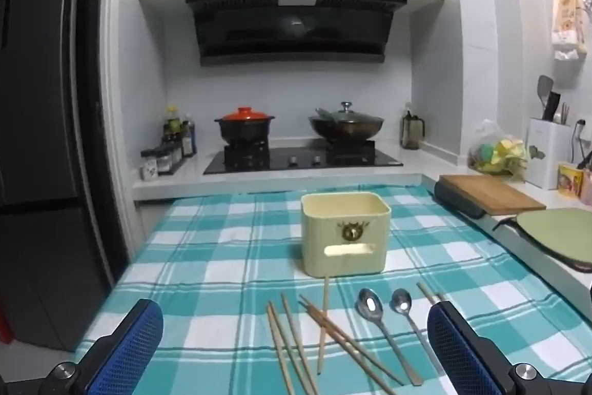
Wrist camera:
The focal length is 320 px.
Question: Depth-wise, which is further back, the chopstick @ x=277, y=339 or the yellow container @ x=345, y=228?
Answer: yellow container

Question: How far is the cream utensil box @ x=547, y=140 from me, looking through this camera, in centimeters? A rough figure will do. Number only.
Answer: 83

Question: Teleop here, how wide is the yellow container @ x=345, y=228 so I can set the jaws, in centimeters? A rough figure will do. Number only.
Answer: 16

